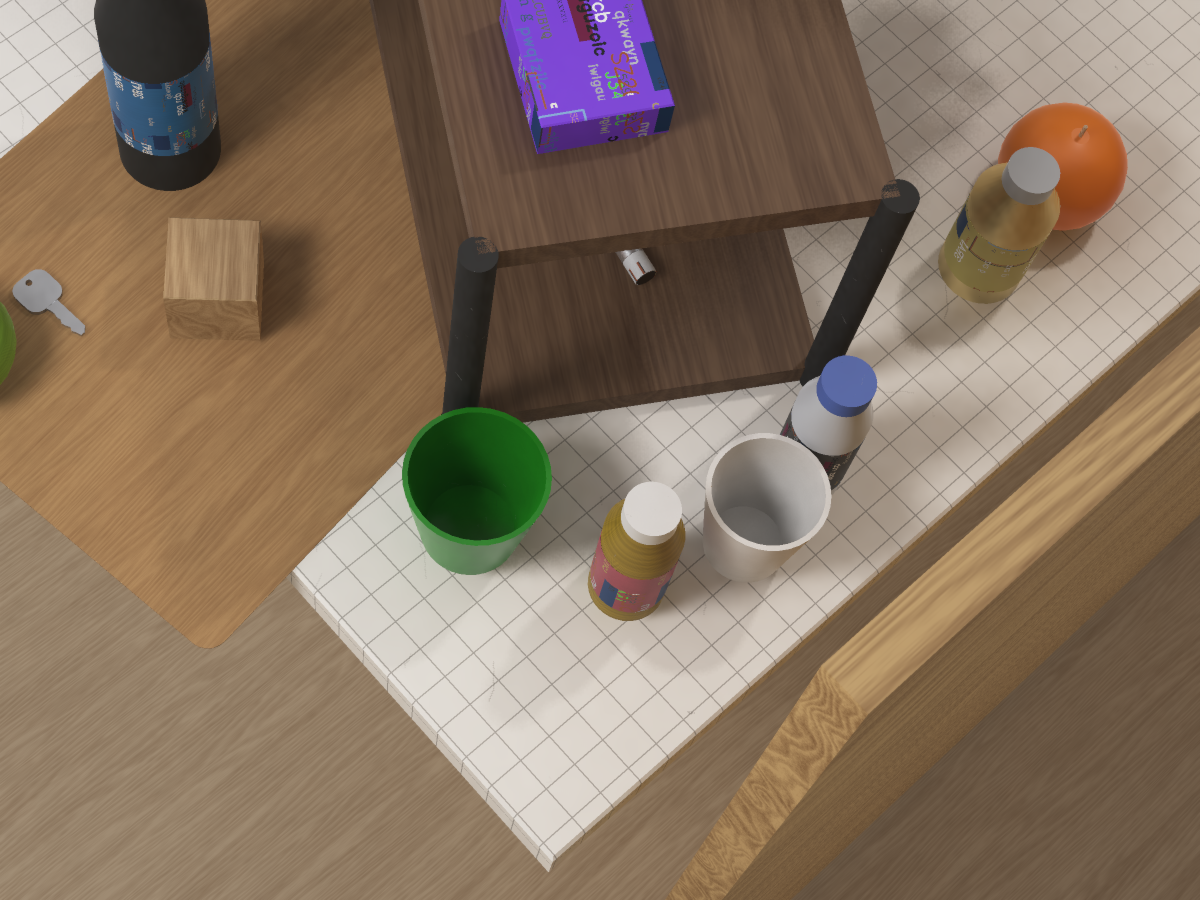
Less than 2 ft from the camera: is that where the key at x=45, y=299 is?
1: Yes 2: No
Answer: 2: No
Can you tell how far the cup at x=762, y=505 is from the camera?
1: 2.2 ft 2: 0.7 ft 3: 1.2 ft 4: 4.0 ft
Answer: 4: 4.0 ft
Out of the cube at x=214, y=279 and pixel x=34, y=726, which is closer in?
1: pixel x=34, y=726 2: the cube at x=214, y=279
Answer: 2: the cube at x=214, y=279
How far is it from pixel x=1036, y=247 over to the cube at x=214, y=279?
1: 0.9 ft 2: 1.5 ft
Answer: 2: 1.5 ft
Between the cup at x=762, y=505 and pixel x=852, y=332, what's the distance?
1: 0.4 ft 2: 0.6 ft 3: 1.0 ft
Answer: 1: 0.4 ft
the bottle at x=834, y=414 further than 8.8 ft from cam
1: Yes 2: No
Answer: 2: No
